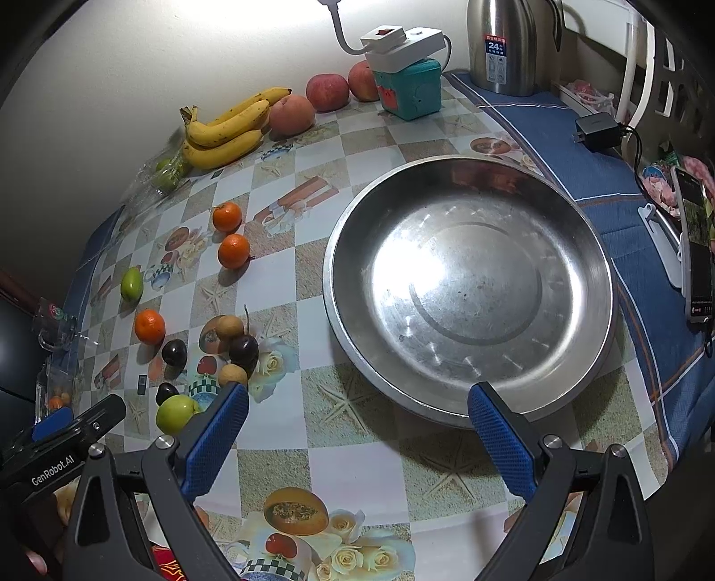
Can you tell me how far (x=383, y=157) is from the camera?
28.7 cm

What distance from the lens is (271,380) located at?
212 mm

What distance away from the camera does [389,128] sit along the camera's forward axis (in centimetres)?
31.5

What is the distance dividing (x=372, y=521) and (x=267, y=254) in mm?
257

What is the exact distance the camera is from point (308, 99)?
363mm

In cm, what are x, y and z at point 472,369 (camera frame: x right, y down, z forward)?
(8.3, 4.4, 17.8)

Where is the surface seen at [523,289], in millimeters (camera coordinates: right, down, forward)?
(135, -14, 191)

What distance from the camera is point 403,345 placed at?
0.648 feet

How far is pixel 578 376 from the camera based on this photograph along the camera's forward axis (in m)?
0.13

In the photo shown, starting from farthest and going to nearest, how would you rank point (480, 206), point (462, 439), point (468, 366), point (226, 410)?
point (480, 206), point (468, 366), point (462, 439), point (226, 410)

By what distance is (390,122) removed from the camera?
0.32 metres

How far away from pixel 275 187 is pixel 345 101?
22.1 centimetres

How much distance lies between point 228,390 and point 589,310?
0.24 meters

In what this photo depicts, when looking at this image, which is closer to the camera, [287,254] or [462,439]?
[462,439]

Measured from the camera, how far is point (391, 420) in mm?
178

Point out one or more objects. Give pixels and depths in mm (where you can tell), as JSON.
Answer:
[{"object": "steel kettle", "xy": [502, 45]}, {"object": "teal box", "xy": [414, 90], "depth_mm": 273}]

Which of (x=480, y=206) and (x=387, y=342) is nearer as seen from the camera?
(x=387, y=342)

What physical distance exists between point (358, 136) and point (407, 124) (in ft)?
0.24
